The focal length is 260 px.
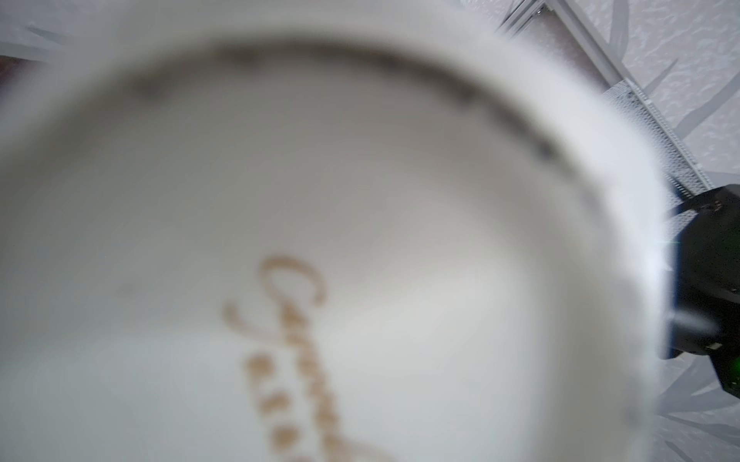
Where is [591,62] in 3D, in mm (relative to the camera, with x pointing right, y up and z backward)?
(454, 321, -529)

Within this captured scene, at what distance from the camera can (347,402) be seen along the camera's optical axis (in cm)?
6.2

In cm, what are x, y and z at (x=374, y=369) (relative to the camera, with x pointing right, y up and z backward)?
(0.1, -3.2, -6.3)

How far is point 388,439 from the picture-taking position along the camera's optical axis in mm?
61

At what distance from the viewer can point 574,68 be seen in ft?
1.803

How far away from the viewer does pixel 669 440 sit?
1.740 ft

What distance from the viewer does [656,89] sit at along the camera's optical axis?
0.474m

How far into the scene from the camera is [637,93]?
471 millimetres

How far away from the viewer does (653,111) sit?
47.3cm

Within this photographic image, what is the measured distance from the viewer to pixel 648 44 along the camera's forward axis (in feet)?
1.547

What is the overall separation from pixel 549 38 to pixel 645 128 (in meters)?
0.263

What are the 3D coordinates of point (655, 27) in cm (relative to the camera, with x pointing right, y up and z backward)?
(51.1, 33.8, -46.2)

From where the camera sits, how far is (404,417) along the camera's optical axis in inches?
2.49
